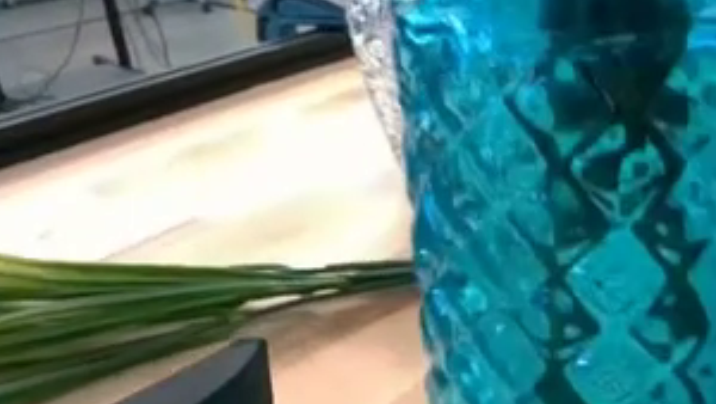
Operator: What depth would a depth sensor at the camera report for pixel (378, 264)? Round it. Don't use digits.
Robot: twenty-five centimetres
Operator: Figure out whether pixel (712, 163) or pixel (292, 366) is nearer the camera.
Robot: pixel (712, 163)
Operator: Checking: how far is pixel (184, 335) from pixel (588, 345)? Round it. Don't use digits.
Robot: seventeen centimetres
Operator: Estimate, in the real 3D scene, the distance from pixel (605, 139) to pixel (378, 264). Round it. Don't use digits.
Robot: eighteen centimetres
Operator: distance from camera to pixel (605, 139)? Round it. Don't use digits.
Robot: seven centimetres
Operator: distance camera pixel (588, 345)
Round it. Don't use digits.
Robot: eight centimetres
